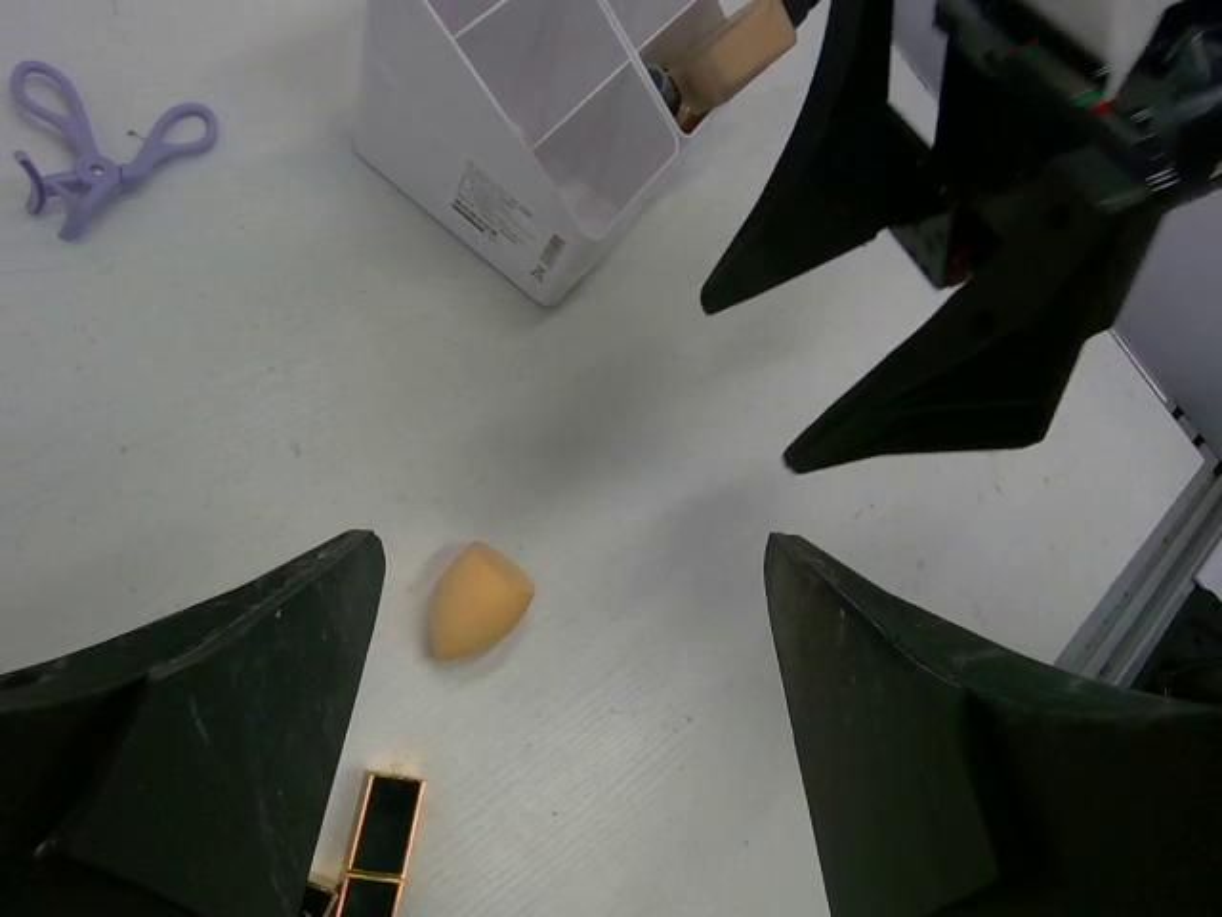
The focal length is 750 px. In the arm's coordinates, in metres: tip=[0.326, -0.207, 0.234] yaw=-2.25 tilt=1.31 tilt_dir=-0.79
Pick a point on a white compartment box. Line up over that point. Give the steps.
White compartment box: pixel (482, 86)
Going straight down, the gripper lands at: (405, 681)
Gap right in the picture ~ -0.010 m (measured in the arm's xy plane; from this camera angle, the point appears right of the landing spot)
Gap up in the picture ~ 0.236 m
Picture right, in the arm's axes = (cos(yaw), sin(yaw)) = (cos(-2.25), sin(-2.25)) = (-0.628, -0.778)
Picture up, in the arm's axes = (-sin(yaw), cos(yaw)) = (0.778, -0.628)
Move = gap right * picture right + gap up * picture up = -0.010 * (-0.628, -0.778) + 0.236 * (0.778, -0.628) = (0.190, -0.140) m
New position = tip + move = (0.326, -0.207) + (0.190, -0.140) = (0.516, -0.347) m
Distance to move = sqrt(0.190**2 + (-0.140)**2) = 0.236 m
Lined up before moving (within 0.02 m)? 0.236 >= 0.02, so no
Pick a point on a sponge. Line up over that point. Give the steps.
Sponge: pixel (485, 593)
Going straight down, the gripper lands at: (405, 681)
Gap right in the picture ~ 0.026 m
Gap up in the picture ~ 0.035 m
Picture right, in the arm's axes = (cos(yaw), sin(yaw)) = (cos(-2.25), sin(-2.25)) = (-0.628, -0.778)
Picture up, in the arm's axes = (-sin(yaw), cos(yaw)) = (0.778, -0.628)
Move = gap right * picture right + gap up * picture up = 0.026 * (-0.628, -0.778) + 0.035 * (0.778, -0.628) = (0.011, -0.042) m
New position = tip + move = (0.326, -0.207) + (0.011, -0.042) = (0.337, -0.249) m
Distance to move = sqrt(0.011**2 + (-0.042)**2) = 0.043 m
Lined up before moving (within 0.02 m)? 0.043 >= 0.02, so no
